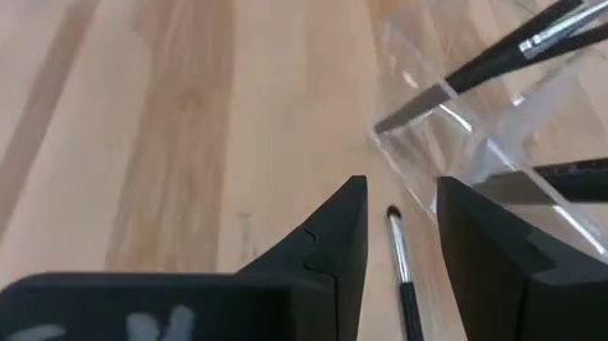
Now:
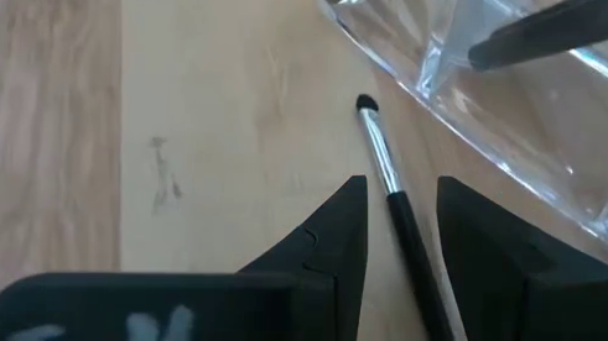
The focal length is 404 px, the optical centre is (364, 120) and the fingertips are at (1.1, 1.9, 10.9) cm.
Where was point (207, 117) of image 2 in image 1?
[282, 204]
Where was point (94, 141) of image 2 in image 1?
[202, 208]
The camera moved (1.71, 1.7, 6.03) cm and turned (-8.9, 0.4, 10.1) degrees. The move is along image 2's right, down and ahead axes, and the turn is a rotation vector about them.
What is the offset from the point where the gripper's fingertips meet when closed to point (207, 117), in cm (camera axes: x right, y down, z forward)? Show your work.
Same point in image 1: (282, 204)
Lens distortion: small
Without the rotation = (282, 204) rotated by (8.9, -0.4, -10.1) degrees = (291, 153)
Disparity in x = 291 - 207 = 84 px
Pixels from centre = 291 - 364 = -73 px
Depth = (focal length * move right - pixels from centre * move ahead) / disparity = (404 * 1.71 - (-73) * 6.03) / 84 = (690.84 - (-440.19)) / 84 = 1131.03 / 84 = 13.5 cm
Right of the camera = (x - centre x) * depth / focal length = (207 - 364) * 13.5 / 404 = -5.2 cm
Down from the camera = (y - centre y) * depth / focal length = (117 - 120) * 13.5 / 404 = -0.1 cm
Offset = (right, down, depth) - fingertips = (-5.2, -0.1, 13.5) - (1.1, 1.9, 10.9) = (-6.3, -2.0, 2.6) cm
If I closed now, would that point be between the fingertips? no
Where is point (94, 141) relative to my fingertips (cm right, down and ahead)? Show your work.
Same point in image 1: (202, 208)
Lens distortion: small
Without the rotation = (202, 208) rotated by (8.9, -0.4, -10.1) degrees = (215, 171)
Disparity in x = 215 - 94 = 121 px
Pixels from centre = 215 - 364 = -149 px
Depth = (focal length * move right - pixels from centre * move ahead) / disparity = (404 * 1.71 - (-149) * 6.03) / 121 = (690.84 - (-898.47)) / 121 = 1589.31 / 121 = 13.1 cm
Right of the camera = (x - centre x) * depth / focal length = (94 - 364) * 13.1 / 404 = -8.8 cm
Down from the camera = (y - centre y) * depth / focal length = (141 - 120) * 13.1 / 404 = 0.7 cm
Offset = (right, down, depth) - fingertips = (-8.8, 0.7, 13.1) - (1.1, 1.9, 10.9) = (-9.9, -1.2, 2.2) cm
If I closed now, would that point be between the fingertips? no
